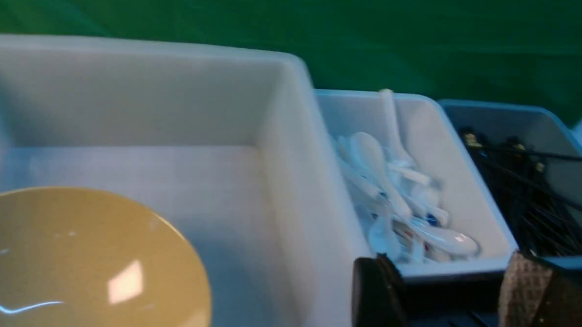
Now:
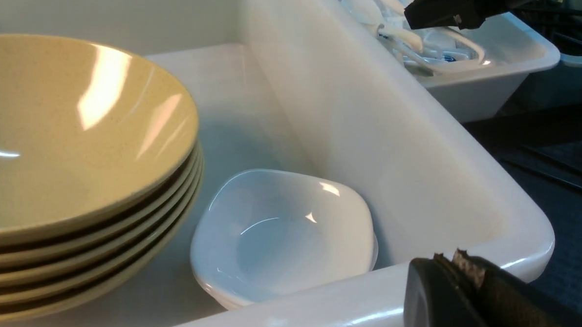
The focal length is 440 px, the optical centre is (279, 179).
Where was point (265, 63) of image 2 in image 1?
[272, 183]
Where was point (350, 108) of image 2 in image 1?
[340, 302]
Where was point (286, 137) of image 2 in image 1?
[279, 269]
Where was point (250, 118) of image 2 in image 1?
[250, 241]
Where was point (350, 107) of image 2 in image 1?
[339, 300]
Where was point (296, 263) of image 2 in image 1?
out of view
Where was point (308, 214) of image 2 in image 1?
out of view
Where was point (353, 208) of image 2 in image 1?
out of view
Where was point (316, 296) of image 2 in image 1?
out of view
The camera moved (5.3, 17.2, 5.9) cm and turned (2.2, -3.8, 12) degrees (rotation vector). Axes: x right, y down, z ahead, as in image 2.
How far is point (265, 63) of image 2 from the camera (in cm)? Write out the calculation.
In image 1: (272, 183)
Lens distortion: small
With the camera's turn undone = (272, 183) rotated by (-2.2, 3.8, -12) degrees = (304, 198)
Disparity in y = 198 - 63 = 135 px
Pixels from centre = 198 - 179 = 19 px
Depth = (focal length * move down - pixels from centre * move ahead) / disparity = (440 * 17.2 - 19 * 5.9) / 135 = (7568 - 112.1) / 135 = 7455.9 / 135 = 55.2 cm
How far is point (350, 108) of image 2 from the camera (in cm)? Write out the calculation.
In image 1: (340, 302)
Lens distortion: small
With the camera's turn undone = (340, 302) rotated by (-2.2, 3.8, -12) degrees = (397, 303)
Disparity in y = 303 - 108 = 195 px
Pixels from centre = 303 - 179 = 124 px
Depth = (focal length * move down - pixels from centre * move ahead) / disparity = (440 * 17.2 - 124 * 5.9) / 195 = (7568 - 731.6) / 195 = 6836.4 / 195 = 35.1 cm
